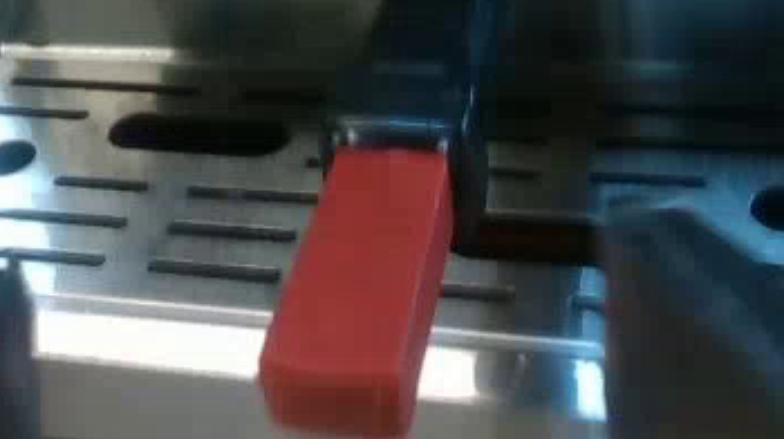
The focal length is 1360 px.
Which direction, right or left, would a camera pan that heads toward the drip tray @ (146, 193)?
left
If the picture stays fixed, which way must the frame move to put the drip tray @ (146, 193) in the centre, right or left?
left
